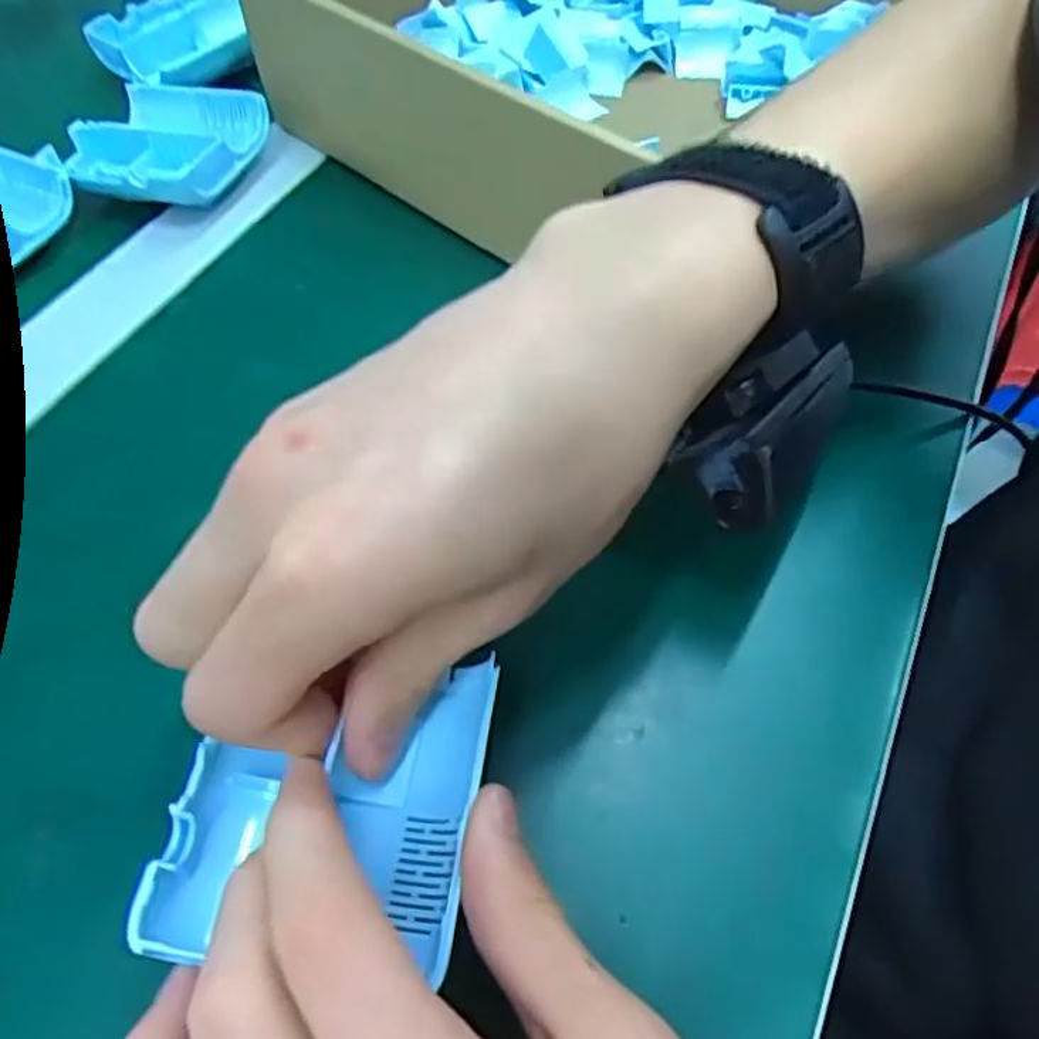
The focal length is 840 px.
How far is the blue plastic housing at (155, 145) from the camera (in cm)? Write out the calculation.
Endpoints: (67, 131), (267, 140)
Physical size ≈ 8.9 cm
Size in pixels = √((267 - 67)² + (140 - 131)²) = 200 px
Depth = focal length · physical size / size in pixels = 840 · 8.9 / 200 = 37.4 cm
